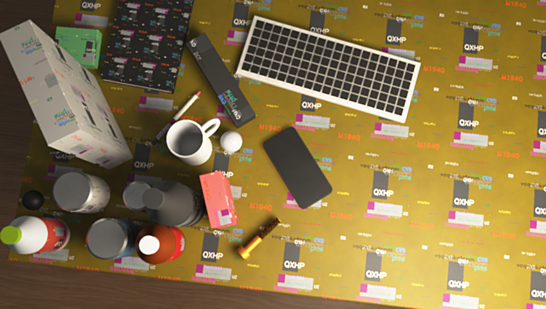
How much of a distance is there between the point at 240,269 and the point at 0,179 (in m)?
1.230

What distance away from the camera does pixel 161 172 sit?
3.520 ft

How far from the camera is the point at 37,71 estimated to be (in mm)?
795

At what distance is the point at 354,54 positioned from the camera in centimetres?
109.1

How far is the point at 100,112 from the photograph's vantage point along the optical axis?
0.983m

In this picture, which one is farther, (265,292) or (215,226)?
(265,292)

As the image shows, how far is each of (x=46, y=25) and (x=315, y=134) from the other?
4.407 feet

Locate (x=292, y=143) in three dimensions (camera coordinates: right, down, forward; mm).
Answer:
(40, -23, 1073)

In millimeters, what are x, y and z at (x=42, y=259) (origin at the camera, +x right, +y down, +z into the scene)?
(-454, 206, 1048)

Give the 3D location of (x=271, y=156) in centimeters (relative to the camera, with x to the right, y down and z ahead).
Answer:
(-0.3, 0.3, 106.9)

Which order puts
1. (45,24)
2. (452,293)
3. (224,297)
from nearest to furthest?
(452,293)
(224,297)
(45,24)

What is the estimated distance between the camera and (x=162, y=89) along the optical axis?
1080 mm

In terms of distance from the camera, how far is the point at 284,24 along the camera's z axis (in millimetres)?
1103

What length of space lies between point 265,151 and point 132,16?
1.295ft

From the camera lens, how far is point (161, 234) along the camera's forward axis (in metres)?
0.920

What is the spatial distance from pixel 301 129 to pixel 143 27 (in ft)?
1.274

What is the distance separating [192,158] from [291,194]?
8.40 inches

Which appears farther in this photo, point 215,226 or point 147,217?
point 147,217

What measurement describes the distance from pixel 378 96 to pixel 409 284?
0.378 metres

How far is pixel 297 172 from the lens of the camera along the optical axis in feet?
3.493

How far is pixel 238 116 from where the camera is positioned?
105.1 centimetres

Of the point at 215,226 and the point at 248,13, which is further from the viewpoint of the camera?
the point at 248,13

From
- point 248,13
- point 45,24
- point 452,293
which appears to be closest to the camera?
point 452,293
